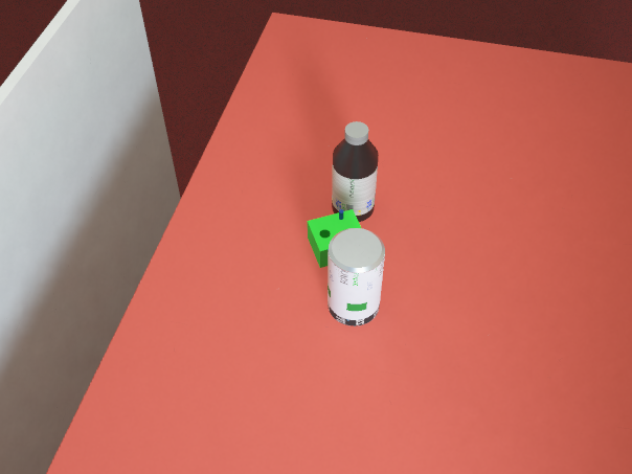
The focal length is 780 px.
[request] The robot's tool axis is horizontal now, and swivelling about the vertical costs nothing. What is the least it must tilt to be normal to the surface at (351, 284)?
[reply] 0°
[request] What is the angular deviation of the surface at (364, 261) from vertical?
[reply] 89°
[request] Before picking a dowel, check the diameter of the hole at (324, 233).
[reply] 0.6 in
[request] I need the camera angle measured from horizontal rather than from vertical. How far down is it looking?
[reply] 52°
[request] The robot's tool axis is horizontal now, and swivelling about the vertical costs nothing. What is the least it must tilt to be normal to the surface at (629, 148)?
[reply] 90°
